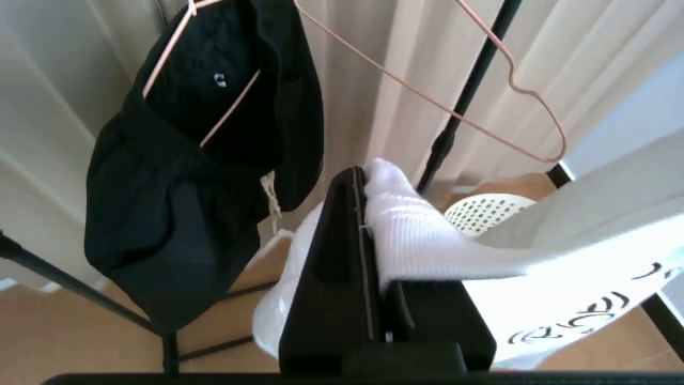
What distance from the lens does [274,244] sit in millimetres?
1415

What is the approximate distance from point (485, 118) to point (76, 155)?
1.094 m

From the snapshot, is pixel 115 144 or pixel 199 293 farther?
pixel 199 293

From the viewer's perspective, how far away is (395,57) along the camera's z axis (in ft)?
2.479

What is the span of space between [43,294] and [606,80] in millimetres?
2083

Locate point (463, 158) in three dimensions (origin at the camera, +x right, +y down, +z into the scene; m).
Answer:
(0.473, -0.130, 1.316)

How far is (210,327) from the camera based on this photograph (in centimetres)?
122.8

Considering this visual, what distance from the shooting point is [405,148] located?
3.758 feet

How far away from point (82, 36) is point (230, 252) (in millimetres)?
412

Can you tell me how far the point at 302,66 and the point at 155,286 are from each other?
39.9 centimetres

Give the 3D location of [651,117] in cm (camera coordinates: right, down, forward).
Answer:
(109.1, -26.4, 119.8)

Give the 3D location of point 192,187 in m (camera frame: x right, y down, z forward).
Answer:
(-0.155, -0.006, 0.375)

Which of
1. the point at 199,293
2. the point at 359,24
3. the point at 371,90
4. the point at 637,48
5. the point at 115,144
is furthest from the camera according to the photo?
the point at 637,48

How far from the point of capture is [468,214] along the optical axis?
132.1 cm

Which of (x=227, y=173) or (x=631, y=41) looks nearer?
(x=227, y=173)

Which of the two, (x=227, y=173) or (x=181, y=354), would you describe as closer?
(x=227, y=173)

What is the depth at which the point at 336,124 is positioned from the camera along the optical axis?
97.0cm

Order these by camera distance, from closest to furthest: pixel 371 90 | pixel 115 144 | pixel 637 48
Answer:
pixel 115 144 < pixel 371 90 < pixel 637 48

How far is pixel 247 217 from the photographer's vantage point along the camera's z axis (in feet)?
1.649

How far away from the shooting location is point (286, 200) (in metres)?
0.690

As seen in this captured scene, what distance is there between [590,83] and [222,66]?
1184 millimetres

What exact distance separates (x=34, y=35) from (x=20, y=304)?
1.164 meters

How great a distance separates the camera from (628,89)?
120.6 cm
